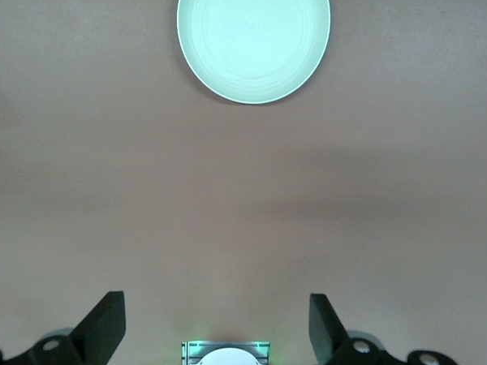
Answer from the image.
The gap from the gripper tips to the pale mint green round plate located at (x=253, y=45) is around 42.8 centimeters.
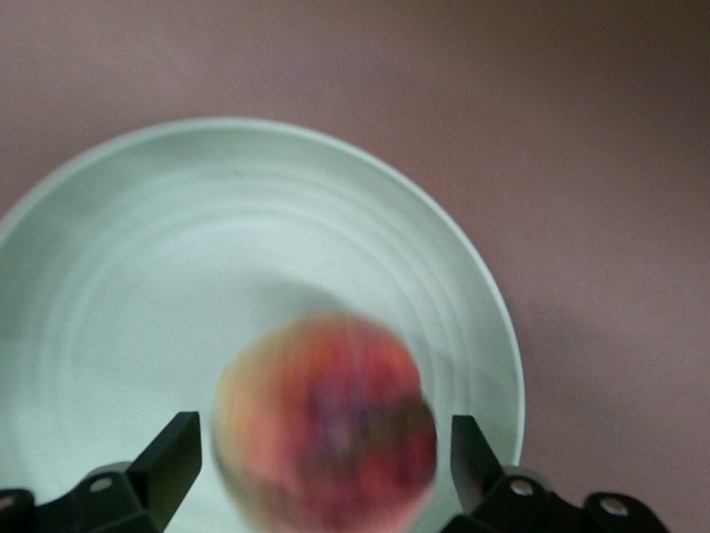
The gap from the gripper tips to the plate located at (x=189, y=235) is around 9.7 centimeters.
